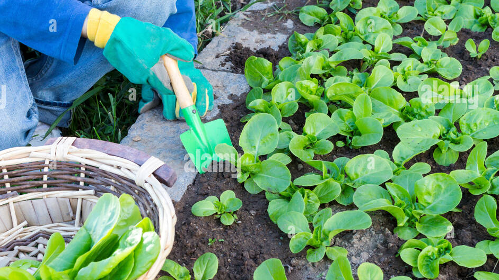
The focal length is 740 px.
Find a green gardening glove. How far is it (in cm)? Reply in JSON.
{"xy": [136, 47], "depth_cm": 110.9}
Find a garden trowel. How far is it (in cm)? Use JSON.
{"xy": [197, 129], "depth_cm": 118.1}
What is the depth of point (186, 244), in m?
1.08
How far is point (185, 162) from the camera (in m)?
1.22
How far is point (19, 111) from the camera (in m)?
1.26
